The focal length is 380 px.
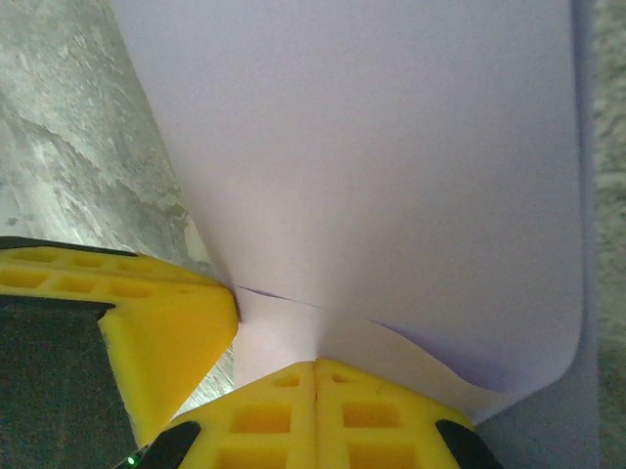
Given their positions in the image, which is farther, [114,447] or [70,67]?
[70,67]

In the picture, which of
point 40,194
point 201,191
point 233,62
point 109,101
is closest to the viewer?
point 233,62

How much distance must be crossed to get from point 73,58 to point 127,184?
52mm

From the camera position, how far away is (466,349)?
0.061m

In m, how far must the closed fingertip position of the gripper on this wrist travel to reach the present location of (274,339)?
0.019

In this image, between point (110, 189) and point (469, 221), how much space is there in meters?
0.167

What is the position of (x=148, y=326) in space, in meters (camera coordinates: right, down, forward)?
(-0.037, 0.021, 0.086)

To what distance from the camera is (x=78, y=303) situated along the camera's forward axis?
0.269 ft

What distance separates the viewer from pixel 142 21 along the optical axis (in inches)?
3.88

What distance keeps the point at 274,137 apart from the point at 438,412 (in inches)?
2.32

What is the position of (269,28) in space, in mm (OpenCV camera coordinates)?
(-8, -37, 68)

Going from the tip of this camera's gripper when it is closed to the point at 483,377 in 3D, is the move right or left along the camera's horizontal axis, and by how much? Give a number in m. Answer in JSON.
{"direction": "right", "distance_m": 0.026}

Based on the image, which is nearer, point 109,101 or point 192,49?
point 192,49

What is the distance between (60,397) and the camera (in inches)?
3.15

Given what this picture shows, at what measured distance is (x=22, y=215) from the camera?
1.705 feet

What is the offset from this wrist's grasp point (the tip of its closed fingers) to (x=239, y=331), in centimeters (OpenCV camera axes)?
(-2.5, -0.5, 2.8)

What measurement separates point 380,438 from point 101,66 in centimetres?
14.1

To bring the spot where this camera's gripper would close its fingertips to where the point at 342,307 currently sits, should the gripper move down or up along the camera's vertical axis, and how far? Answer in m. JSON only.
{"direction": "up", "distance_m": 0.020}

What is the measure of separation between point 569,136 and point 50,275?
10.8 cm

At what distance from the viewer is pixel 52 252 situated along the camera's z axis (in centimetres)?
10.9

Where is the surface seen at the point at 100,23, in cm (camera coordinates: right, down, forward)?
(-6.7, -6.6, 11.8)

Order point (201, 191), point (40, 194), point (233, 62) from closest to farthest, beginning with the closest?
point (233, 62) < point (201, 191) < point (40, 194)

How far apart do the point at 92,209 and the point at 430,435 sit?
21.4cm

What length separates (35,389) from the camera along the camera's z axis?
0.256ft

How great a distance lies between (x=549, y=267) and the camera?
0.154ft

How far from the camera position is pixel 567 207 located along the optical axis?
43mm

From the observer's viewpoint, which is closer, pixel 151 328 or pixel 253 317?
pixel 151 328
